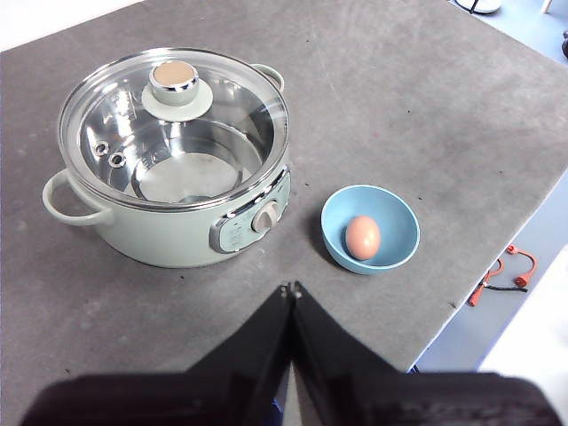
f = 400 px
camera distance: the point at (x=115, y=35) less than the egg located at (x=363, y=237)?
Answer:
No.
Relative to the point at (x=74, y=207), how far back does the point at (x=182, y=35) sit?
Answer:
21.6 centimeters.
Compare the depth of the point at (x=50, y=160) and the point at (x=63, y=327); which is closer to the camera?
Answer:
The point at (x=63, y=327).
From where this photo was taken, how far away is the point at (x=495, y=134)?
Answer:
67.1 centimeters.
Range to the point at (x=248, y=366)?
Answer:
8.0 centimeters.
